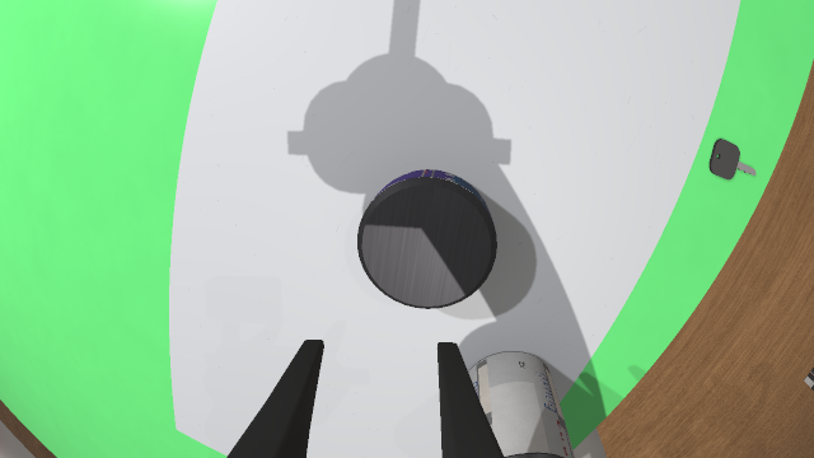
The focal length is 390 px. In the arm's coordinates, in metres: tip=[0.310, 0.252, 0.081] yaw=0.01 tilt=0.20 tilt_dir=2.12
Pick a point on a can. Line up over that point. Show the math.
Can: pixel (427, 239)
Going straight down, the gripper lands at: (411, 240)
Error right in the image ≈ 0.010 m
Error up in the image ≈ 0.001 m
Image right, in the arm's axes = (cos(yaw), sin(yaw)) = (cos(0.01), sin(0.01)) = (1.000, 0.010)
Image up, in the arm's axes = (-sin(yaw), cos(yaw)) = (-0.010, 1.000)
Move = error right × image right + error up × image up = 0.010 × (1.000, 0.010) + 0.001 × (-0.010, 1.000) = (0.010, 0.001) m
Goal = tip + move = (0.310, 0.252) + (0.010, 0.001) = (0.320, 0.253) m
Distance to move = √(0.010² + 0.001²) = 0.010 m
Already lined up (within 0.02 m)? 0.010 < 0.02, so yes
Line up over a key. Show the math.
Key: pixel (726, 160)
Going straight down, the gripper lands at: (411, 240)
Error right in the image ≈ 0.232 m
Error up in the image ≈ 0.058 m
Image right, in the arm's axes = (cos(yaw), sin(yaw)) = (cos(0.01), sin(0.01)) = (1.000, 0.010)
Image up, in the arm's axes = (-sin(yaw), cos(yaw)) = (-0.010, 1.000)
Move = error right × image right + error up × image up = 0.232 × (1.000, 0.010) + 0.058 × (-0.010, 1.000) = (0.231, 0.060) m
Goal = tip + move = (0.310, 0.252) + (0.231, 0.060) = (0.541, 0.312) m
Distance to move = √(0.231² + 0.060²) = 0.239 m
Already lined up (within 0.02 m)? 0.239 ≥ 0.02, so no
